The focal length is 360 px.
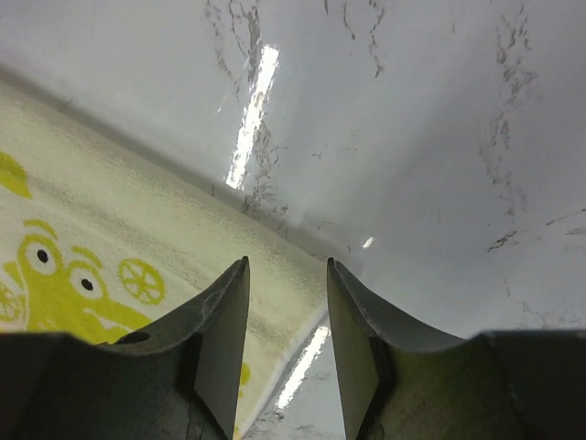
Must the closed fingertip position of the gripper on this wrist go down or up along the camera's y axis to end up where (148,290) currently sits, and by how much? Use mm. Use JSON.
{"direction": "down", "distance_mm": 22}

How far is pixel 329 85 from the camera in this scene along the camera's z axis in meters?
0.14

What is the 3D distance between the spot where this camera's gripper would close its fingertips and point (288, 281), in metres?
0.04

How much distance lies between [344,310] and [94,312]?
0.21m

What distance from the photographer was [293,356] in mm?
209

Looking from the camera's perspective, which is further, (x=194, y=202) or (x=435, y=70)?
(x=194, y=202)

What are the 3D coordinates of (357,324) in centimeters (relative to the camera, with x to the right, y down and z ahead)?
(1.6, 2.5, 8.5)

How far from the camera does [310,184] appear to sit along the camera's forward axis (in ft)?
0.53

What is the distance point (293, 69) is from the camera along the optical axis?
0.14 meters

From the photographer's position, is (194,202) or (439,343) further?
(194,202)

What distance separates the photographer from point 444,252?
15.6cm

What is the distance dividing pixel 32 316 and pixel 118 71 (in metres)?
0.21

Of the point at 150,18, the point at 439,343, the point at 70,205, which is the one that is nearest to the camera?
the point at 439,343

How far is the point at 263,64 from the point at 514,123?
99 millimetres

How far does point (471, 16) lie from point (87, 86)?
0.17 metres

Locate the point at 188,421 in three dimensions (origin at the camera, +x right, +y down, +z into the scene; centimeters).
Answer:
(-2.0, 3.8, 6.7)

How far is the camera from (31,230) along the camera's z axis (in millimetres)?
231

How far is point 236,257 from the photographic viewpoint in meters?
0.19

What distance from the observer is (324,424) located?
0.740 ft

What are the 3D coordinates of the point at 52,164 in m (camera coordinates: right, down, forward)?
(-0.138, -0.033, 0.205)

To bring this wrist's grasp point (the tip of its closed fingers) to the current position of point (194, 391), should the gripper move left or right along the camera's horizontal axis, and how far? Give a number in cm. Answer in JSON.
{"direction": "left", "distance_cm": 1.7}

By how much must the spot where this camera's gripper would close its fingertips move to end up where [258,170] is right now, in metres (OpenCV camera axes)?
(-0.013, -0.044, 0.019)

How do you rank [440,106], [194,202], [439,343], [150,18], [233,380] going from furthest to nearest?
[194,202] > [150,18] > [440,106] > [233,380] > [439,343]

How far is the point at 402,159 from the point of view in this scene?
146 mm

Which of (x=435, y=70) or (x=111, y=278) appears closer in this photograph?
(x=435, y=70)

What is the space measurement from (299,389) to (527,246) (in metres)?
0.15
